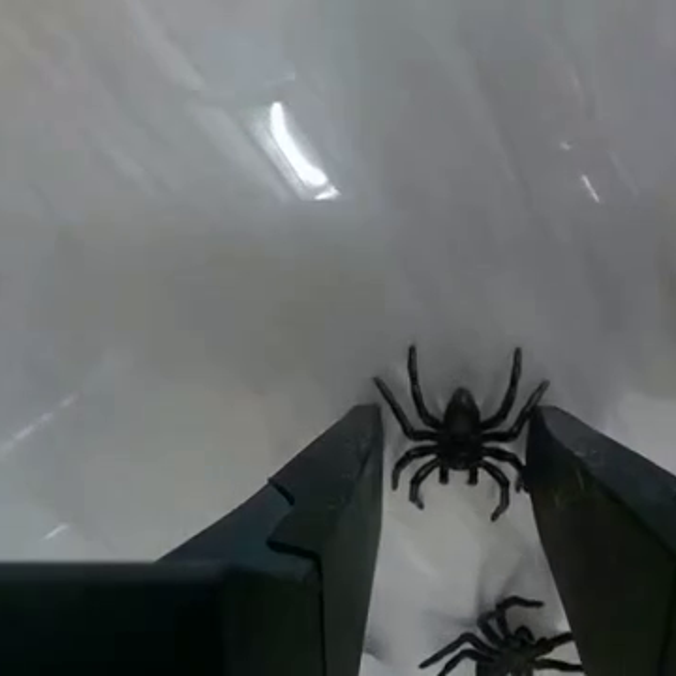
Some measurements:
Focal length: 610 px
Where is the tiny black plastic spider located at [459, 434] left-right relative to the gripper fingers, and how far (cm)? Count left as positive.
+0.3

